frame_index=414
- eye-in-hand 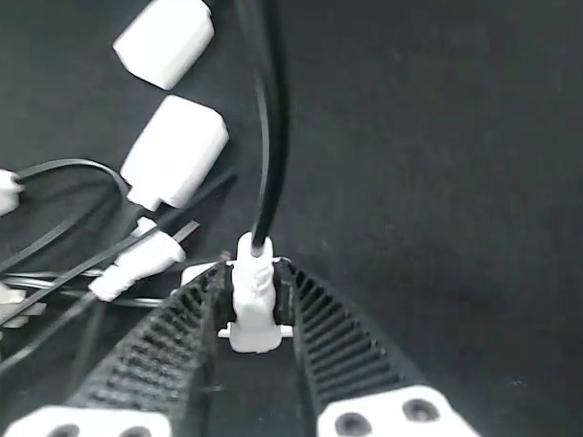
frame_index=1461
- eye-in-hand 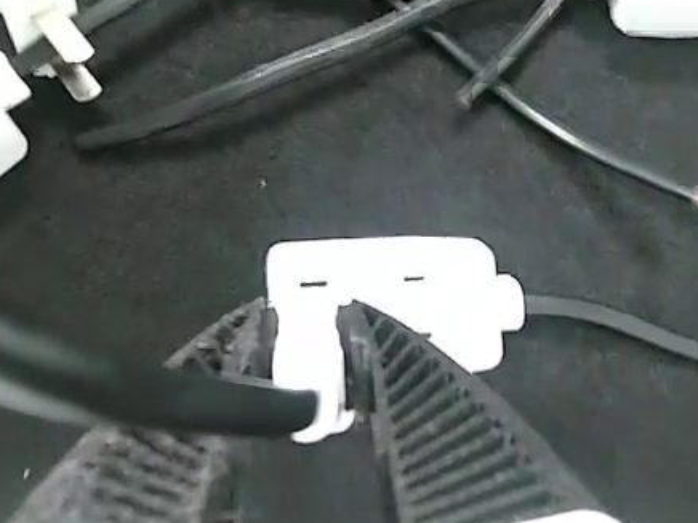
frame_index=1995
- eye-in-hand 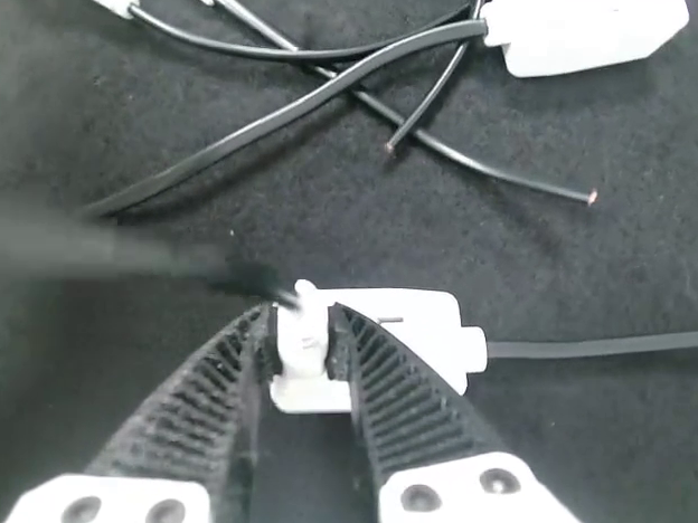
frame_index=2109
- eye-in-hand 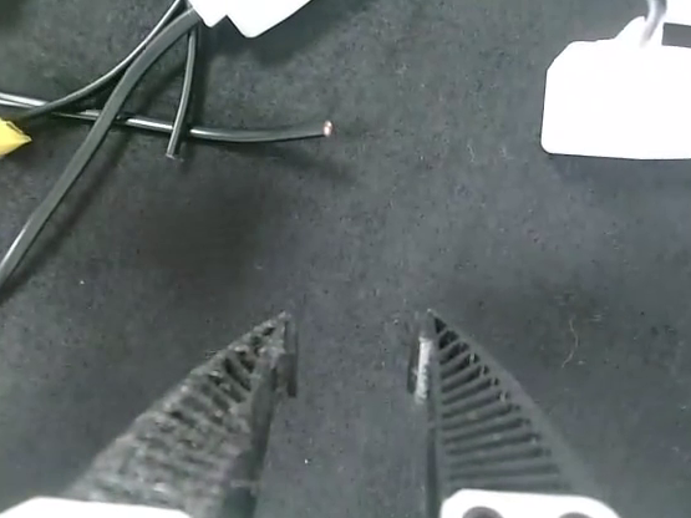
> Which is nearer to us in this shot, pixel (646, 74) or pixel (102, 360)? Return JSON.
{"result": "pixel (646, 74)"}
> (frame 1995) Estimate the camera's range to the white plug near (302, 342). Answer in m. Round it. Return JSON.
{"result_m": 0.12}
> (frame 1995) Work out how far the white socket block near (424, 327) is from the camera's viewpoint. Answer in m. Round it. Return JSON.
{"result_m": 0.14}
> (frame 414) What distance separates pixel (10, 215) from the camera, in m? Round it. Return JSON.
{"result_m": 0.22}
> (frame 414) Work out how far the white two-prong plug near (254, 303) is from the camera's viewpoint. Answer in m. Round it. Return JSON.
{"result_m": 0.11}
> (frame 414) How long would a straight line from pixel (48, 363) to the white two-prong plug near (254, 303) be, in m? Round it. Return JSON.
{"result_m": 0.14}
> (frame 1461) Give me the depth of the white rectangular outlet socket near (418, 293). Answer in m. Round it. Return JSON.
{"result_m": 0.15}
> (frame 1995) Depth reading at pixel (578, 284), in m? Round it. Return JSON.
{"result_m": 0.15}
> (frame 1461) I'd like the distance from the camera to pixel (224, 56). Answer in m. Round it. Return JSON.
{"result_m": 0.18}
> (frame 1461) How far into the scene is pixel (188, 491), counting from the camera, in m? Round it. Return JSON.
{"result_m": 0.09}
